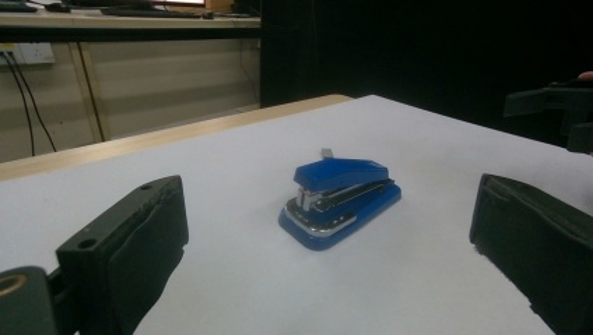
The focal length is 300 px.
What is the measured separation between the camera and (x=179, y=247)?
83 millimetres

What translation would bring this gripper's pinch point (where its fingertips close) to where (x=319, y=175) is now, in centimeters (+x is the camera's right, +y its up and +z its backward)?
(0.9, 0.2, -13.0)

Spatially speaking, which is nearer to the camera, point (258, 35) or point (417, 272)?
point (417, 272)

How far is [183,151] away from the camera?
386mm

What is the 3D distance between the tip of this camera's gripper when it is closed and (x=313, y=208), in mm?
145

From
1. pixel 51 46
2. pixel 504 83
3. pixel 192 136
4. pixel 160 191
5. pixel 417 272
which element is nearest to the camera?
pixel 160 191

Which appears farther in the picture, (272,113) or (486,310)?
(272,113)

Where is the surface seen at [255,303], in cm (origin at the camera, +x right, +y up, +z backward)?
(-2.8, -9.1, -20.1)

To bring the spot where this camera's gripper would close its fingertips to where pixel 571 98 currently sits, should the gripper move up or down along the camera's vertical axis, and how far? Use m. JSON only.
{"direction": "up", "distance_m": 0.073}

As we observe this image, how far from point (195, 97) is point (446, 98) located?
1.233m

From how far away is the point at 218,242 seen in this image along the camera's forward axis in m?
0.250

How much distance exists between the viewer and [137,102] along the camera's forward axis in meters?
1.399

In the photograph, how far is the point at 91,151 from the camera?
0.405 meters

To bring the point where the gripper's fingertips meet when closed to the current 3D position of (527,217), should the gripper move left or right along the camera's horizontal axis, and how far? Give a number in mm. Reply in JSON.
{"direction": "right", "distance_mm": 44}

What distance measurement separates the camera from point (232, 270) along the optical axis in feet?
0.739

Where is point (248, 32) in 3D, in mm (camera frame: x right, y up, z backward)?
(-223, 622, -1392)

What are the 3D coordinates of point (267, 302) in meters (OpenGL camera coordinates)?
(-0.019, -0.091, -0.204)

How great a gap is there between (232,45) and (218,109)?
35.8cm

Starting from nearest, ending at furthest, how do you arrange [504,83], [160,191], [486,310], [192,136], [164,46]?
[160,191] < [486,310] < [192,136] < [504,83] < [164,46]

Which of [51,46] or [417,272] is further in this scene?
[51,46]

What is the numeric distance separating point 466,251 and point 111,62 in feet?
4.783

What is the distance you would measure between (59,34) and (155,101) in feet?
1.539

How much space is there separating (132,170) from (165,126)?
4.313 feet

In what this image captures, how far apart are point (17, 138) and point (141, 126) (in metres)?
0.459

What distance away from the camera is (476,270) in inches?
9.49

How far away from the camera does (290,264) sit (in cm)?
23.4

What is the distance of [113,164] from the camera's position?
346 millimetres
